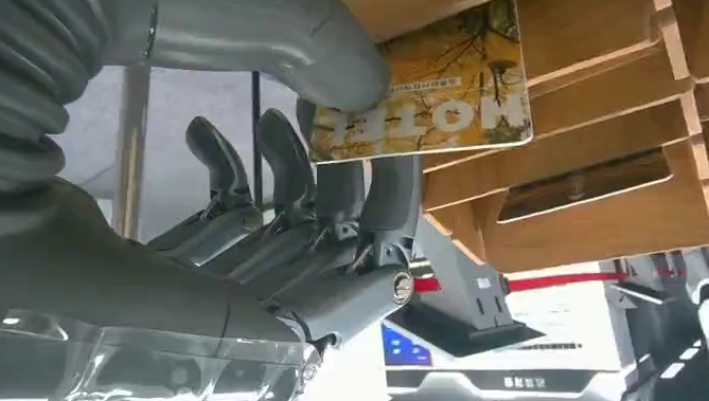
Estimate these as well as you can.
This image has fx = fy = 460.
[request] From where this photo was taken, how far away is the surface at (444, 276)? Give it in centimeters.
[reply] 131.9 centimeters
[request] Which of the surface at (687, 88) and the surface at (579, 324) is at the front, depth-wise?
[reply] the surface at (687, 88)
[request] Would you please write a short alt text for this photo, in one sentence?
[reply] A grey robotic hand holds a card beside a wooden rack with slots.
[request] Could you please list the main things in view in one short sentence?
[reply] In view are a grey robotic hand, a card with a picture of trees, a wooden slotted rack, a metal pole and some blurry equipment in the background.
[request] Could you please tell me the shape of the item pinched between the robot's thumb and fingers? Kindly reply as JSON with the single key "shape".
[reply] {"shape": "rectangular"}
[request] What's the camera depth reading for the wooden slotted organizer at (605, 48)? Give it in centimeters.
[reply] 11.8 centimeters
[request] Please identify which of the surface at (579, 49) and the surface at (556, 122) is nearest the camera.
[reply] the surface at (579, 49)
